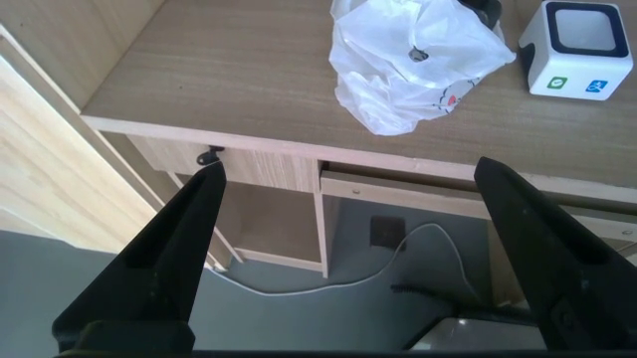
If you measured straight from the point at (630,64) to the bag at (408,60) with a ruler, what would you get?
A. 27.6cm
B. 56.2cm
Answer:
A
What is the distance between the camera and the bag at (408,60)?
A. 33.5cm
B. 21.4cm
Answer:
A
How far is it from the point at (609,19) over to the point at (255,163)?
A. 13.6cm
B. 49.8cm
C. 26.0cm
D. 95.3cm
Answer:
B
